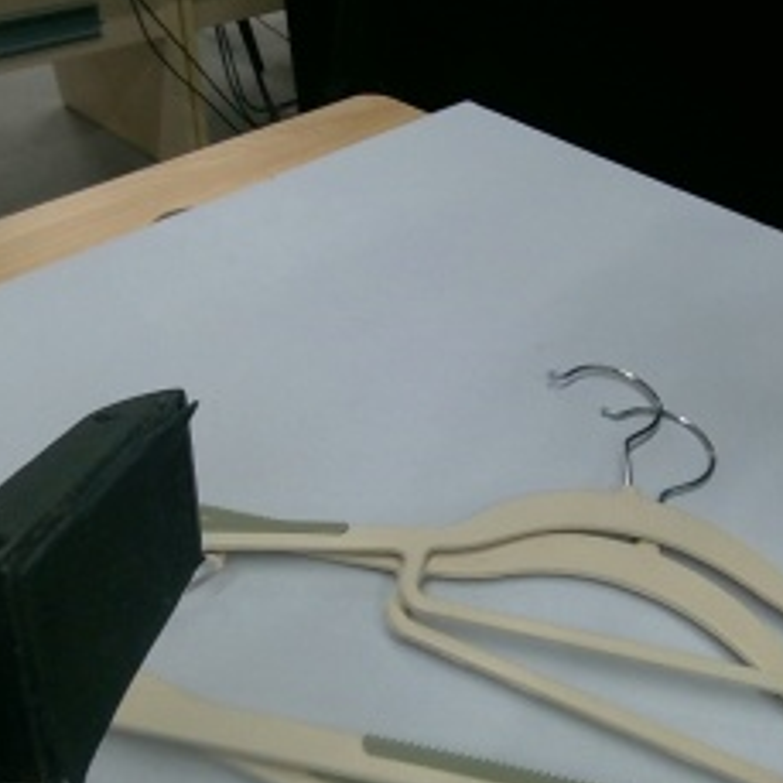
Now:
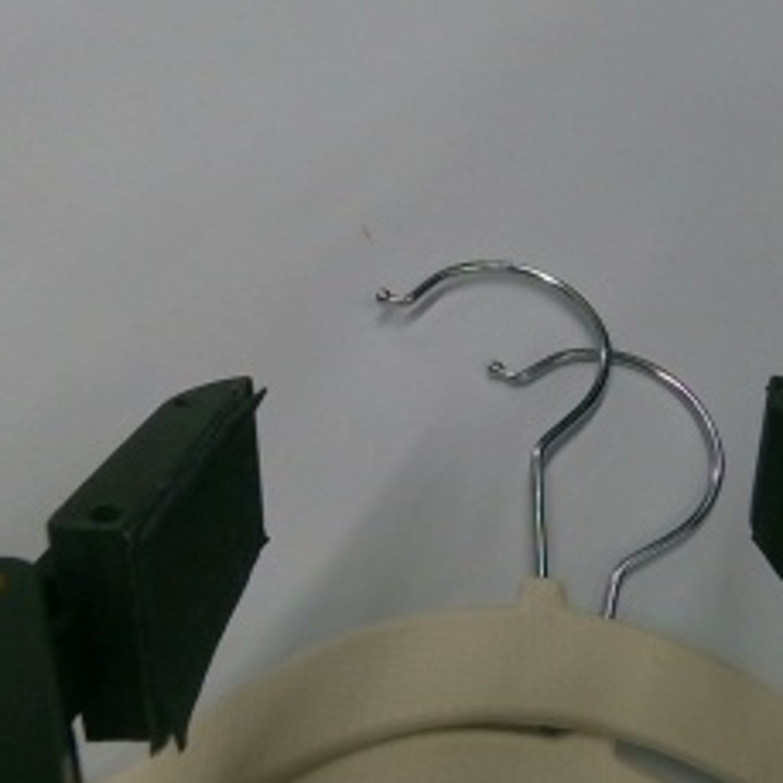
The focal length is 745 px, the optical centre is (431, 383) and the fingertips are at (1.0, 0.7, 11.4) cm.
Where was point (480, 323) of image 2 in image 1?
[597, 392]
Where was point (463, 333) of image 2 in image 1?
[589, 395]
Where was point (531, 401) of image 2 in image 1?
[622, 426]
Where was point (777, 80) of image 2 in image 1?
[752, 297]
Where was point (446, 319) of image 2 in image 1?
[580, 388]
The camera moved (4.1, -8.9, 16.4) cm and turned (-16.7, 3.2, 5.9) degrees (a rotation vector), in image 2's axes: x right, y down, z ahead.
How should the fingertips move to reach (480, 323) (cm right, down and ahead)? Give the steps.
Same point in image 1: (597, 392)
Lens distortion: small
With the camera's turn undone = (597, 392) rotated by (16.7, -3.2, -5.9) degrees = (548, 155)
Shift in y = 155 - 323 = -168 px
Pixels from centre = 155 - 383 = -228 px
Depth = (focal length × move down - pixels from centre × move ahead) / shift = (745 × (-8.9) - (-228) × 16.4) / (-168) = (-6630.5 - (-3739.2)) / (-168) = -2891.3 / (-168) = 17.2 cm
Right of the camera = (x - centre x) × depth / focal length = (480 - 431) × 17.2 / 745 = 1.1 cm
Down from the camera = (y - centre y) × depth / focal length = (323 - 383) × 17.2 / 745 = -1.4 cm
Offset = (right, down, depth) - fingertips = (1.1, -1.4, 17.2) - (1.0, 0.7, 11.4) = (0.1, -2.1, 5.8) cm
Between the fingers? no
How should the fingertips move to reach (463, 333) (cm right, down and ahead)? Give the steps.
Same point in image 1: (589, 395)
Lens distortion: small
With the camera's turn undone = (589, 395) rotated by (16.7, -3.2, -5.9) degrees = (540, 159)
Shift in y = 159 - 333 = -174 px
Pixels from centre = 159 - 383 = -224 px
Depth = (focal length × move down - pixels from centre × move ahead) / shift = (745 × (-8.9) - (-224) × 16.4) / (-174) = (-6630.5 - (-3673.6)) / (-174) = -2956.9 / (-174) = 17.0 cm
Right of the camera = (x - centre x) × depth / focal length = (463 - 431) × 17.0 / 745 = 0.7 cm
Down from the camera = (y - centre y) × depth / focal length = (333 - 383) × 17.0 / 745 = -1.1 cm
Offset = (right, down, depth) - fingertips = (0.7, -1.1, 17.0) - (1.0, 0.7, 11.4) = (-0.3, -1.8, 5.6) cm
Between the fingers? no
